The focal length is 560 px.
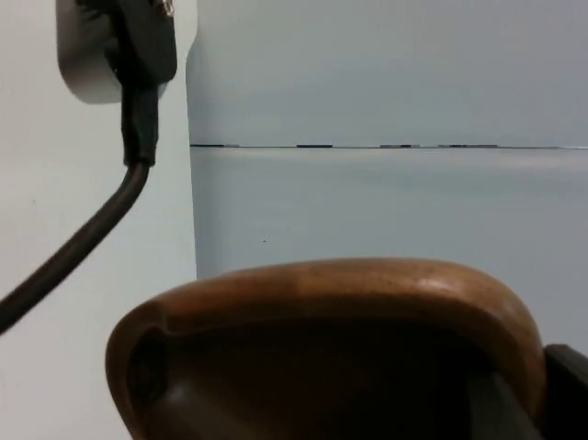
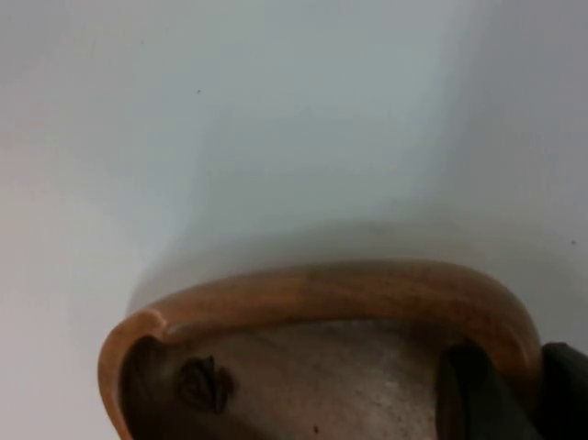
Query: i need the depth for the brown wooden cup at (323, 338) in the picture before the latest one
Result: 0.118 m.
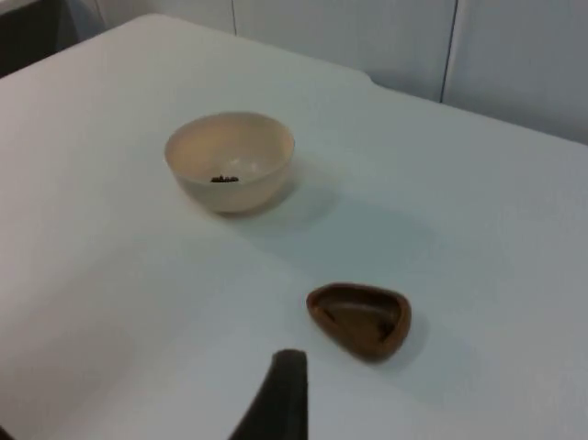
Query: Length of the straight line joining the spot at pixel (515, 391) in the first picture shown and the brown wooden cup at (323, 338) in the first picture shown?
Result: 0.038 m.
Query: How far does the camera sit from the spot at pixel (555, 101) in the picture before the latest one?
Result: 0.126 m.
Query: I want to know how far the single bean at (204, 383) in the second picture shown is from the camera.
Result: 0.136 m.
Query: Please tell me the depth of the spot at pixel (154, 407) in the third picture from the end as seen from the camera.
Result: 0.129 m.
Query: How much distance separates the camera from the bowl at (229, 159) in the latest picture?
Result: 0.684 m.
